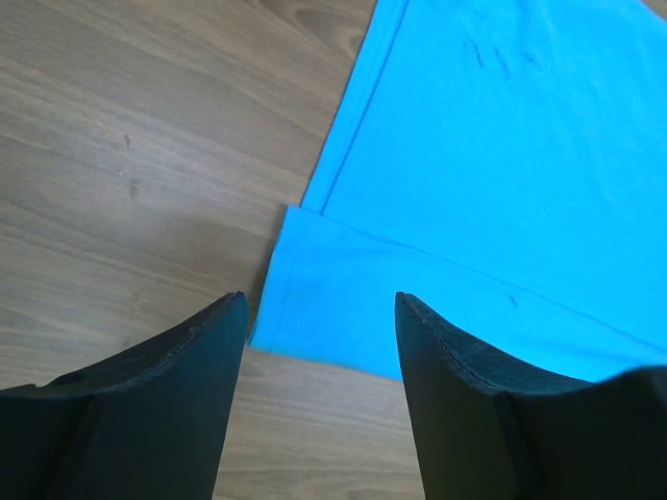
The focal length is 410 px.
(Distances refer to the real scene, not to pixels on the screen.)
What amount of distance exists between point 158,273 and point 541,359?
0.285 m

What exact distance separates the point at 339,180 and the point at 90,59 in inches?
5.77

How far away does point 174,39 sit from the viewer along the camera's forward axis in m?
0.218

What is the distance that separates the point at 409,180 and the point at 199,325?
196 mm

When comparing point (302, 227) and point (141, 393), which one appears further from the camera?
point (302, 227)

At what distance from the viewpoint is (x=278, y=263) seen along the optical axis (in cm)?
24.6

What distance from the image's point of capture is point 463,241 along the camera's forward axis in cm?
28.7

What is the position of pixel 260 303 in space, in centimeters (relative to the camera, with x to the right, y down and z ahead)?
(-4.6, 2.8, 24.3)

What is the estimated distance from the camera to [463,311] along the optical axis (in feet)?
0.960

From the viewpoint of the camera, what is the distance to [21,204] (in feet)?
0.664

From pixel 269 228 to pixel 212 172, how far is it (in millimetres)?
45

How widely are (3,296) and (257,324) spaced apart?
12.9cm

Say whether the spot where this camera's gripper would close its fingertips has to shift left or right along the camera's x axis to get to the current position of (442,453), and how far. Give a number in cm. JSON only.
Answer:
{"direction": "right", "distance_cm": 2.8}

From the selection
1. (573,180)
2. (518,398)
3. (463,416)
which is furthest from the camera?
(573,180)

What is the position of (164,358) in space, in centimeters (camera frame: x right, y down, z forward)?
(-3.6, 2.2, 8.5)

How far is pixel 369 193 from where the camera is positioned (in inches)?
10.32

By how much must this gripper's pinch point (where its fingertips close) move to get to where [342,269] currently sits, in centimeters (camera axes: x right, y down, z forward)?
(1.0, -0.8, 11.0)

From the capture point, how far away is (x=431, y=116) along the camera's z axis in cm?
27.1

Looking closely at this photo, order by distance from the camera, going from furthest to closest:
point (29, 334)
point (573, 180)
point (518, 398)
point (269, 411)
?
point (573, 180)
point (269, 411)
point (29, 334)
point (518, 398)

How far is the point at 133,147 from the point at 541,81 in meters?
0.280

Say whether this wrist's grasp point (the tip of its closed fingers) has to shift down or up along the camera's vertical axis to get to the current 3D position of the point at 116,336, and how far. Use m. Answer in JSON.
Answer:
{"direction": "down", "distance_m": 0.028}

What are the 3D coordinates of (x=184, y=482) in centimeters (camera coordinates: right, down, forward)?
(-3.3, 4.9, 8.8)

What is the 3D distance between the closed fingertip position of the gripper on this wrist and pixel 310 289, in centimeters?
10.5

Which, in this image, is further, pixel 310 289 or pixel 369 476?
pixel 369 476

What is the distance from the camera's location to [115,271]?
0.219 metres

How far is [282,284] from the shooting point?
9.76 inches

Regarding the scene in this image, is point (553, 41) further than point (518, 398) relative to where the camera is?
Yes
